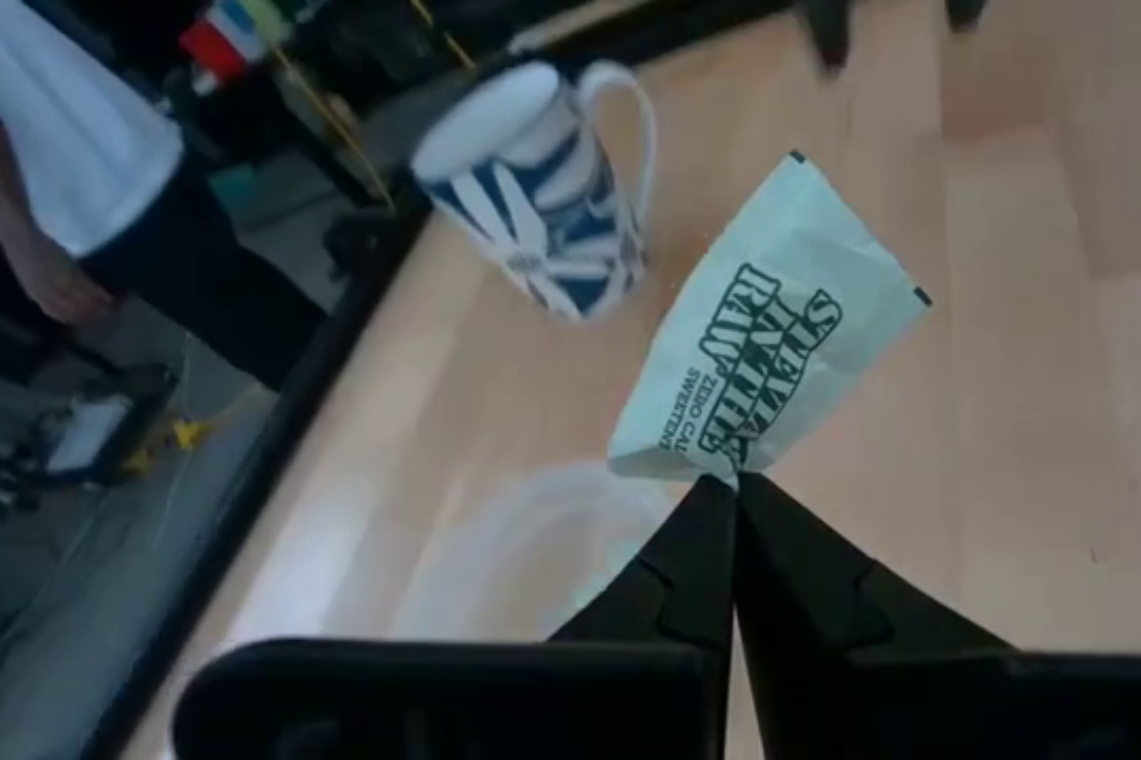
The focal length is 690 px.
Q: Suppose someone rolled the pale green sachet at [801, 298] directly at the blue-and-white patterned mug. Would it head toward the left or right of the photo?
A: Left
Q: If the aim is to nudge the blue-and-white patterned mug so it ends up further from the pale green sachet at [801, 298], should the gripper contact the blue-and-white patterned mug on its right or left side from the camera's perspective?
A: Right
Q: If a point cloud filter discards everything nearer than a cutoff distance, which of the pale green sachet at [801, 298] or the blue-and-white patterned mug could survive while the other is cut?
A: The blue-and-white patterned mug
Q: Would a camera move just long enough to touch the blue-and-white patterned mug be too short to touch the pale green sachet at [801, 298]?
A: No
